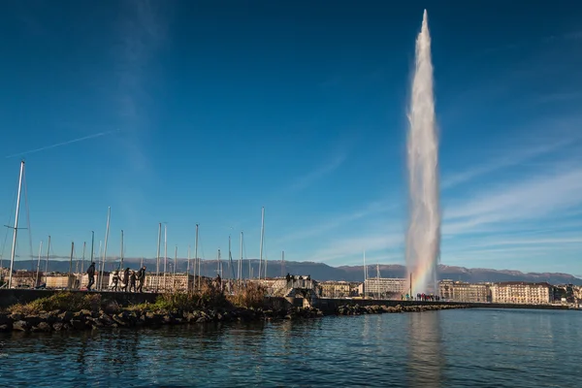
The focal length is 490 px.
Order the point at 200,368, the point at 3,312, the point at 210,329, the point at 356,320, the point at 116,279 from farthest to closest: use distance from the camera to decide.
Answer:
the point at 356,320, the point at 116,279, the point at 210,329, the point at 3,312, the point at 200,368

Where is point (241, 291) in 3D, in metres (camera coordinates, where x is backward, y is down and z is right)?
(-59.84, 11.91, -6.10)

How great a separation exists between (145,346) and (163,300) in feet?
65.8

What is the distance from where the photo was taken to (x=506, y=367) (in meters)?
25.4

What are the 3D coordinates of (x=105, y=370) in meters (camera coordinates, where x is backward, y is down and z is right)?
(-20.81, 7.48, -7.89)

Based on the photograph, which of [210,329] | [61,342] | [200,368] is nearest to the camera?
[200,368]

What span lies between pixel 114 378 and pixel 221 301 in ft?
111

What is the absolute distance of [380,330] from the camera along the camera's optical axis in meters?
47.1

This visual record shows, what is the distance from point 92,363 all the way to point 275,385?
8809mm

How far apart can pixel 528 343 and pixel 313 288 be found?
1577 inches

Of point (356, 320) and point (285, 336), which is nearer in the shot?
point (285, 336)

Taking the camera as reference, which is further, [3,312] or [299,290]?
[299,290]

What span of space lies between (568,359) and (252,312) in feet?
104

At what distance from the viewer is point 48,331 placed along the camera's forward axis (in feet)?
105

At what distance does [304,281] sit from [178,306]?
28490mm

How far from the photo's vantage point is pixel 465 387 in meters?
19.5

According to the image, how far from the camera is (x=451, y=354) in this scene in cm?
2978

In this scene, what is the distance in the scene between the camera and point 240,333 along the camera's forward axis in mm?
37719

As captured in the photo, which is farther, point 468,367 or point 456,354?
point 456,354

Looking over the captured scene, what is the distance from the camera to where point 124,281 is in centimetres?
5044

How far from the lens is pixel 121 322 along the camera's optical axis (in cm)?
3762

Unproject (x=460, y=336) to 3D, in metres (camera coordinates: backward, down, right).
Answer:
(-43.53, 12.62, 15.04)

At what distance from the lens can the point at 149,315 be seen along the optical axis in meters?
40.6
